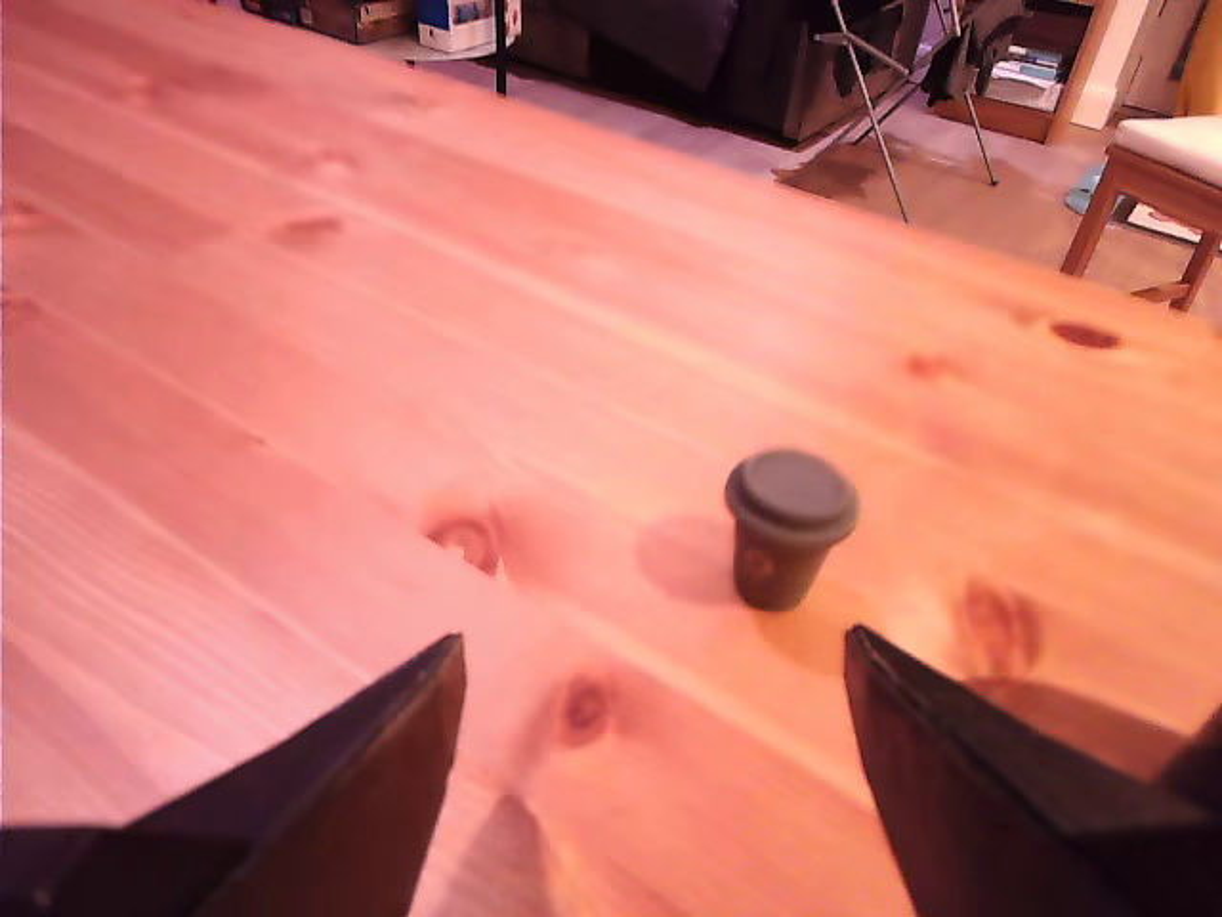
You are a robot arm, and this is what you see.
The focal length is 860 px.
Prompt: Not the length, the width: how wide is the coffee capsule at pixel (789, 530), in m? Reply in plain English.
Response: The coffee capsule at pixel (789, 530) measures 0.032 m across.

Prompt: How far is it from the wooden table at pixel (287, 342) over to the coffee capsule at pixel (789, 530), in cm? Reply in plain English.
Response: The estimated distance from the coffee capsule at pixel (789, 530) to the wooden table at pixel (287, 342) is 22.2 cm.

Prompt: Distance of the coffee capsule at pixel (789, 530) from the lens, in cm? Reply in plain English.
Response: The z-distance from the camera to the coffee capsule at pixel (789, 530) is 22.7 cm.

